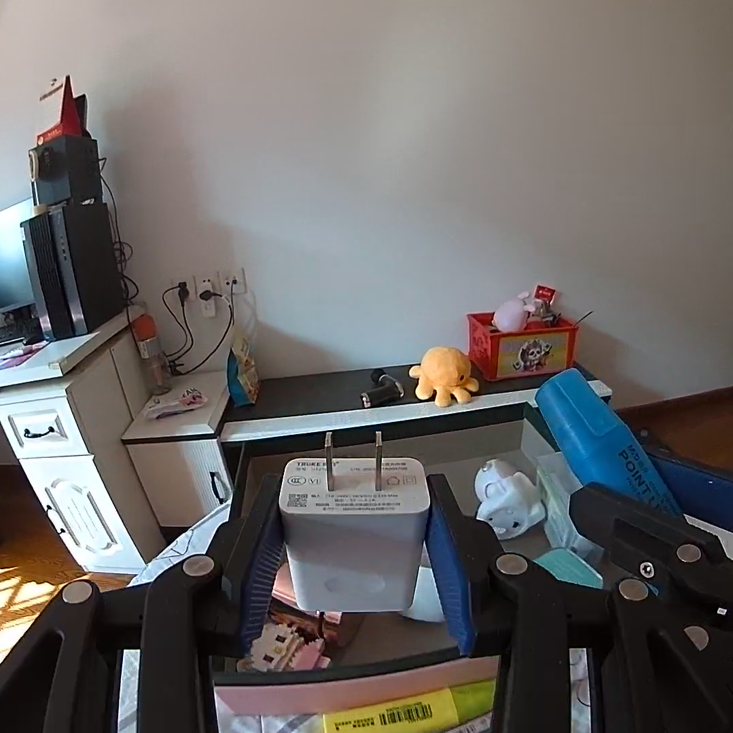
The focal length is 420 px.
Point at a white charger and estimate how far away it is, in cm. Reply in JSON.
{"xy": [353, 517], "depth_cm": 10.0}
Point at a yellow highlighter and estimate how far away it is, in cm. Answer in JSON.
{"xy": [425, 713], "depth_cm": 17.4}
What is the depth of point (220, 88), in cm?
105.8
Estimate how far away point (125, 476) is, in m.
1.057
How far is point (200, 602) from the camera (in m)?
0.070
